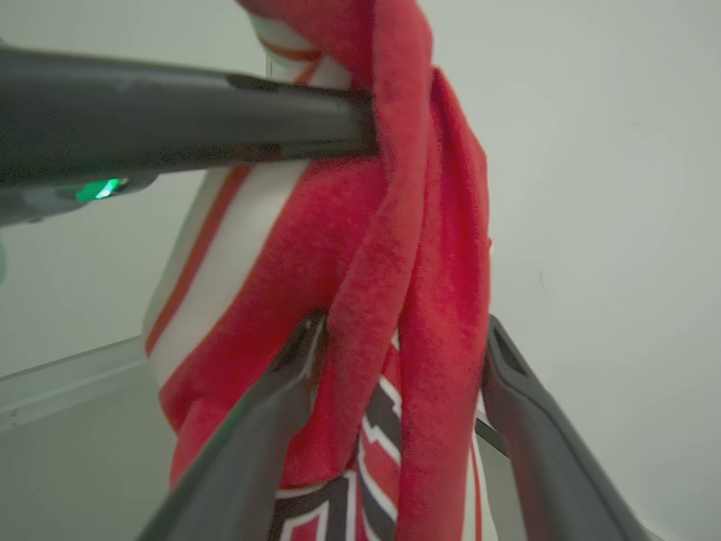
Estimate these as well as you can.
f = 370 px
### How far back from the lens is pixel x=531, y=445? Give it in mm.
64 mm

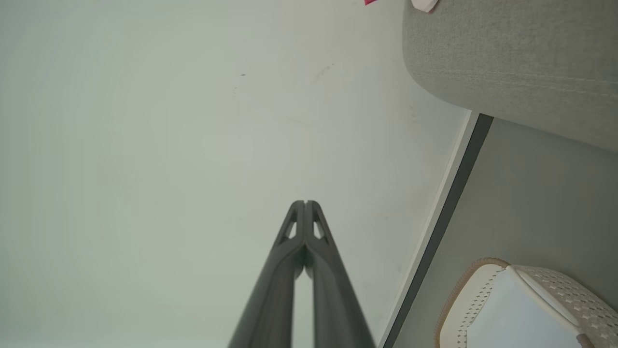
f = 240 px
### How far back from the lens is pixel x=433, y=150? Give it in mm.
589 mm

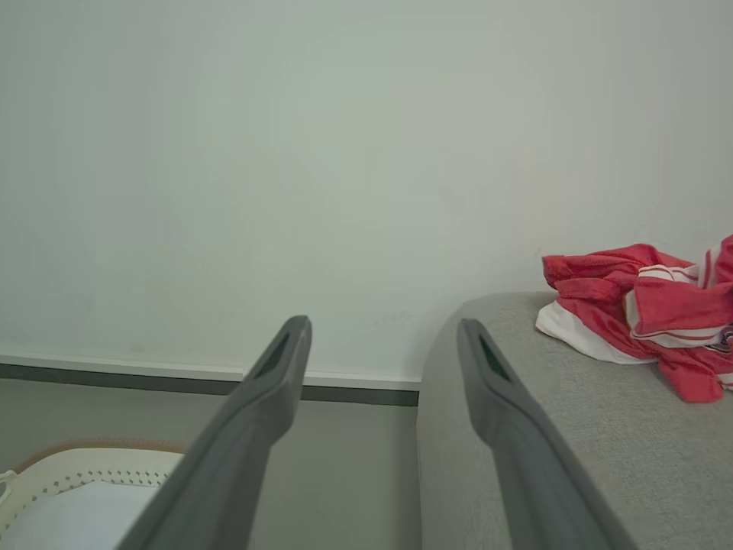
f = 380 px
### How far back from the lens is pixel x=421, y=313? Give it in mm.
667 mm

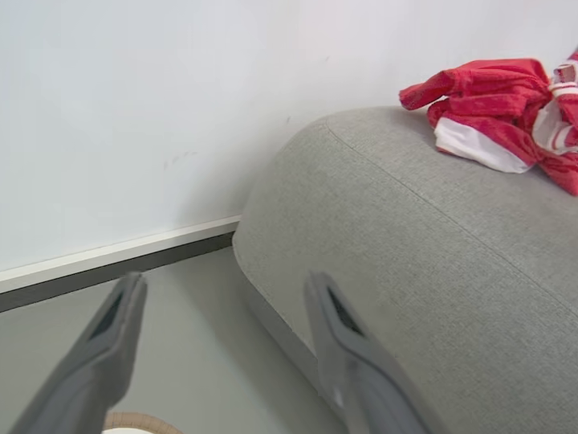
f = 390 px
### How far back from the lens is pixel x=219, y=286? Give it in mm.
666 mm

